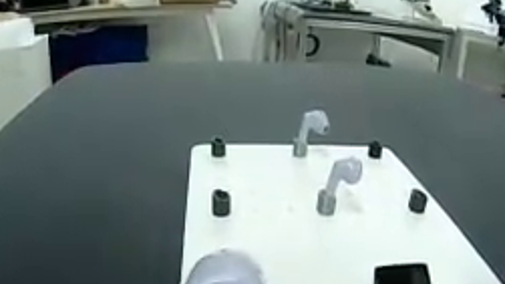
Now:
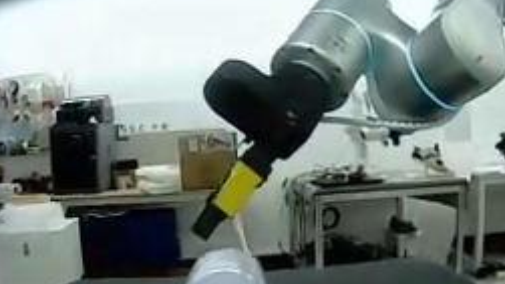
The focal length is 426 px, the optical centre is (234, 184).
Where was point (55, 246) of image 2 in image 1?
[24, 62]
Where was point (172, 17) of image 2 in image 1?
out of view
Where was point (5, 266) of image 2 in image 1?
out of view
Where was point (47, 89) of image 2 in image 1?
out of view
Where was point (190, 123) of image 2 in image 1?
out of view
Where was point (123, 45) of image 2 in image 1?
out of view
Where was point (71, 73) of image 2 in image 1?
out of view
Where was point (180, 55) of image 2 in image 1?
out of view
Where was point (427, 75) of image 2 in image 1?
out of view
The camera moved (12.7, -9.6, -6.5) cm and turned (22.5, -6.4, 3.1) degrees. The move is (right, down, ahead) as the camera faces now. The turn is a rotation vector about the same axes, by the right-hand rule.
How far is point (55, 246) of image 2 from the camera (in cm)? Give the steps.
Same point in image 1: (24, 62)
Lens distortion: too large to triangulate
Depth ≈ 210.4 cm
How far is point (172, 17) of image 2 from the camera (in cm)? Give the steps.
Same point in image 1: out of view, so can't triangulate
Depth ≈ 313.4 cm
